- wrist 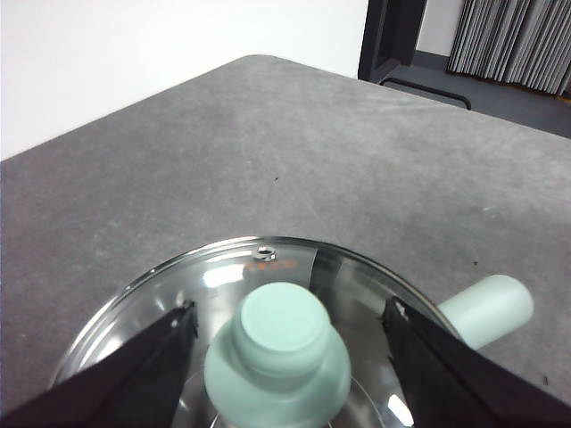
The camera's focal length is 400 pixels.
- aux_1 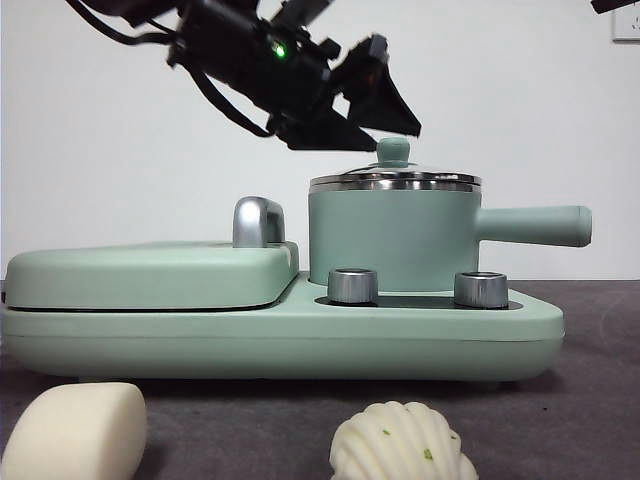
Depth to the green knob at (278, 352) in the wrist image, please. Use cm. Roughly 11.6 cm.
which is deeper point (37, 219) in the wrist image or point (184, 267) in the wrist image I'd go with point (37, 219) in the wrist image.
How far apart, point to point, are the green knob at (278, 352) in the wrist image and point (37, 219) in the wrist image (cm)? I get 39.5 cm.
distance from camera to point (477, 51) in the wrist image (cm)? The depth is 294.6 cm.
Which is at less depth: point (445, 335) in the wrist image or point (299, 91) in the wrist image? Looks like point (445, 335) in the wrist image.
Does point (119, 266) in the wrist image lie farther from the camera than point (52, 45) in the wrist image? no
